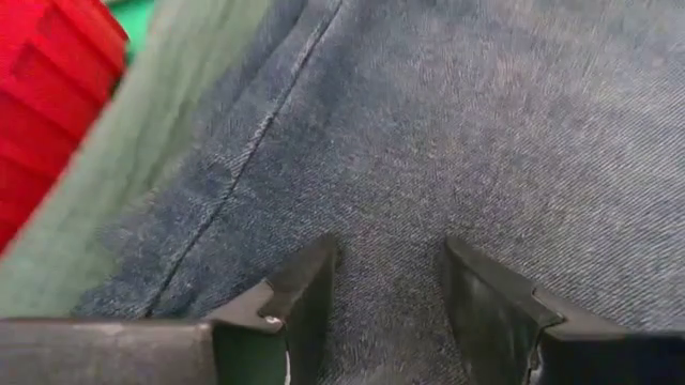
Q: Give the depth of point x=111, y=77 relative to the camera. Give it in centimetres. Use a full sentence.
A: Relative to the camera, point x=111, y=77 sits at a depth of 26 centimetres.
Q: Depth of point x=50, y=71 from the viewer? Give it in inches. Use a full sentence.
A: The distance between the lens and point x=50, y=71 is 8 inches.
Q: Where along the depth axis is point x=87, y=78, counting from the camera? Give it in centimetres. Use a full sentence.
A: The camera is separated from point x=87, y=78 by 23 centimetres.
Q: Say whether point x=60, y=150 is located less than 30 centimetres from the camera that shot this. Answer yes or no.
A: Yes
